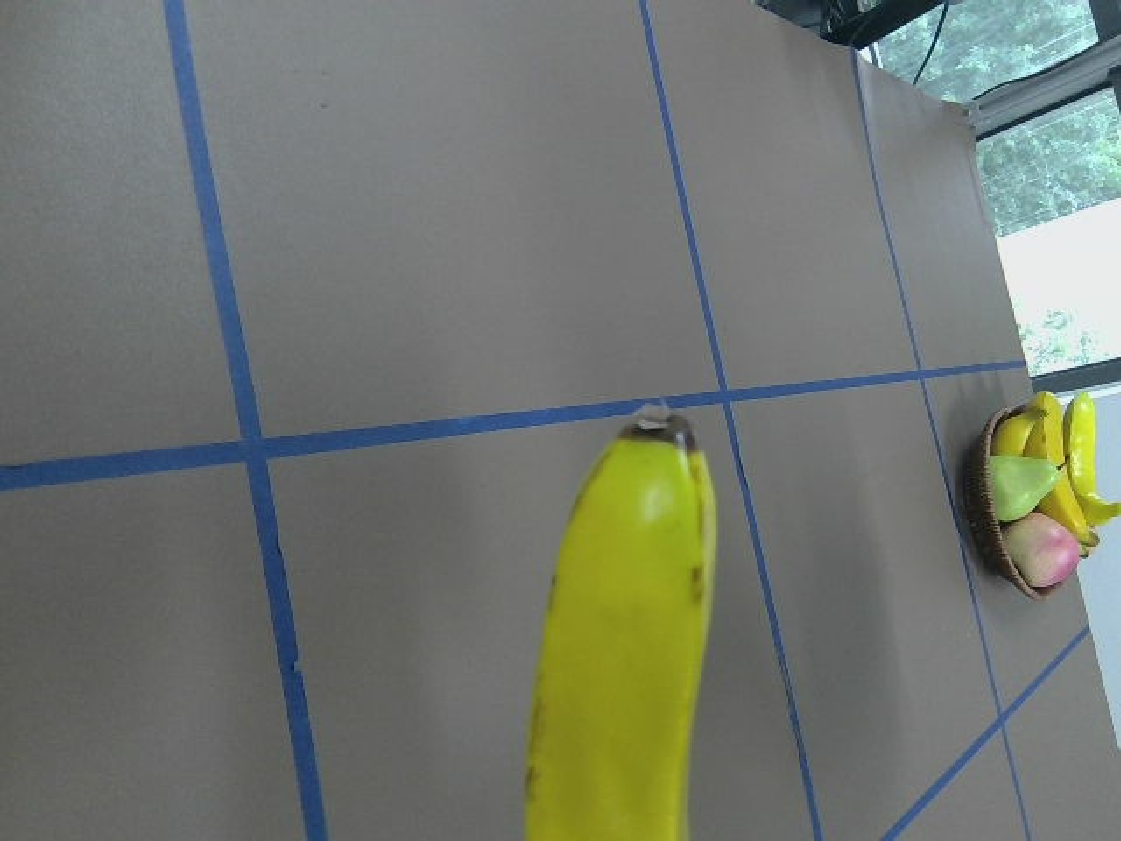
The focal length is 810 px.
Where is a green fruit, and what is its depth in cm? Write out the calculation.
Location: (1025, 480)
Endpoints: (994, 488), (1053, 488)
Size in pixels = 1053 − 994 = 59 px
True size ≈ 6.3 cm
Distance = focal length × true size / size in pixels = 810 × 6.3 / 59 = 86.5 cm
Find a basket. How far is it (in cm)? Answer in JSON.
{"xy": [978, 507], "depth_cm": 93.5}
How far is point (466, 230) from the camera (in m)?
0.503
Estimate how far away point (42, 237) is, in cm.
34.1
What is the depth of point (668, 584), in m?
0.168
